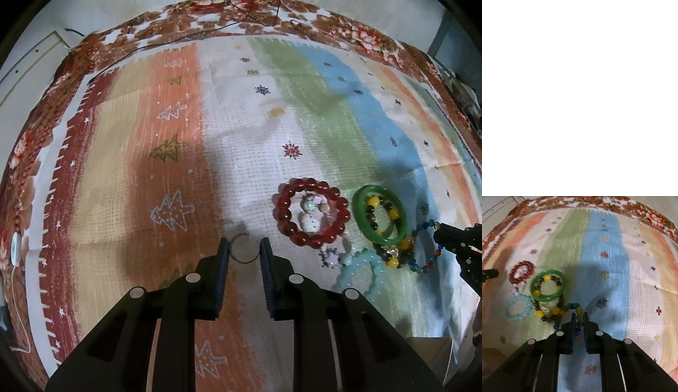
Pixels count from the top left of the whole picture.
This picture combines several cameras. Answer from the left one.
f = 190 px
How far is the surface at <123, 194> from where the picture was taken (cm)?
16.3 cm.
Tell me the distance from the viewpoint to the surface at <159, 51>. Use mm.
291 mm.
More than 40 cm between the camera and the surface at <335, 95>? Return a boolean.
False
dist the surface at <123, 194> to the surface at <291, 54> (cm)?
41.0 cm.
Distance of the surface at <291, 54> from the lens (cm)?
30.0 cm.
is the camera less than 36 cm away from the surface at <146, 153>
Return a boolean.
True
